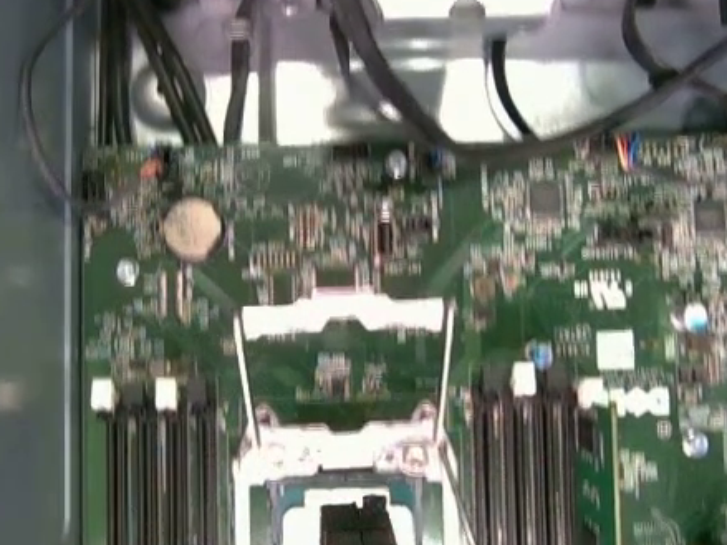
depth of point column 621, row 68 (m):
0.251
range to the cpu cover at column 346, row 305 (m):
0.228
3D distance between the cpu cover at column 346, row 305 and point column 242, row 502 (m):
0.076
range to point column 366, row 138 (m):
0.245
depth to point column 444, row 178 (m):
0.233
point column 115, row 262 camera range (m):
0.224
